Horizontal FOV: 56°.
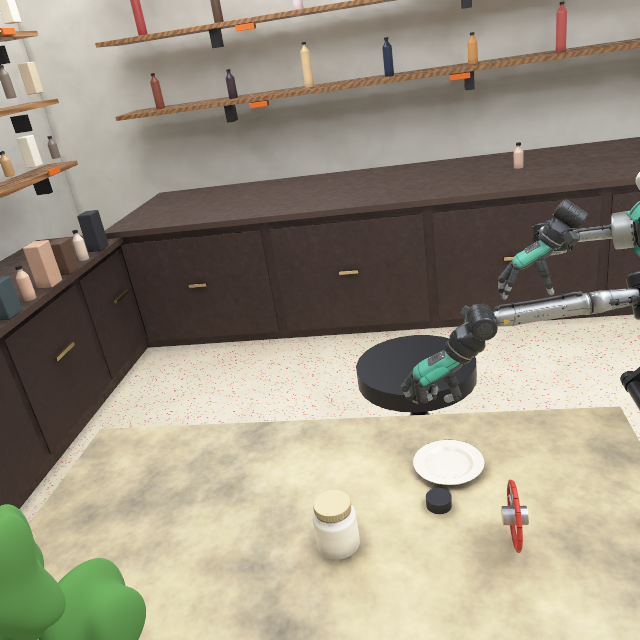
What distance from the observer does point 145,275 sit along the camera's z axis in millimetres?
4008

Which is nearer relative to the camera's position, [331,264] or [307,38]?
[331,264]

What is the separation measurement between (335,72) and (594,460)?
3992mm

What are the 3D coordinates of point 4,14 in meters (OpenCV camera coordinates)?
(-1.857, -1.798, 3.564)

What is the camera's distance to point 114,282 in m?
3.85

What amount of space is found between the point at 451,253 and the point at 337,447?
94.69 inches

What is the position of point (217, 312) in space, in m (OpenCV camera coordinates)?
(-0.688, -0.050, 4.061)

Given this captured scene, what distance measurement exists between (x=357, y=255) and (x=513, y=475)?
2546mm

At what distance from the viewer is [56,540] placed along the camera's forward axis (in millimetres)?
1349

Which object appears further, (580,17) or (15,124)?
(580,17)

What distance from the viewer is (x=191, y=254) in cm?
389.8

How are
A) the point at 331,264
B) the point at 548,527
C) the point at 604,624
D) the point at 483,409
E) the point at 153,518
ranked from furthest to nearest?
the point at 331,264
the point at 483,409
the point at 153,518
the point at 548,527
the point at 604,624

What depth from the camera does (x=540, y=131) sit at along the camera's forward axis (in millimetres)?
4627

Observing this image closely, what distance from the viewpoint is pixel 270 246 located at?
3821mm

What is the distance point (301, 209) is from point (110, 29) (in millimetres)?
2387

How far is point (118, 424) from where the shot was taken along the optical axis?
3.41 m

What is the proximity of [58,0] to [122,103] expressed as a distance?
84.7 centimetres

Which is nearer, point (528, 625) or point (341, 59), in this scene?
point (528, 625)

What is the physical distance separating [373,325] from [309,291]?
47.7 cm

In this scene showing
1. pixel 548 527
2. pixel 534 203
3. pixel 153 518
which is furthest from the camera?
pixel 534 203

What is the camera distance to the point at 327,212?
11.960 ft

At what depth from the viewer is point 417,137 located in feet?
15.62

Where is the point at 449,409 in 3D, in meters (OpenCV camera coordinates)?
(0.662, 0.457, 3.093)
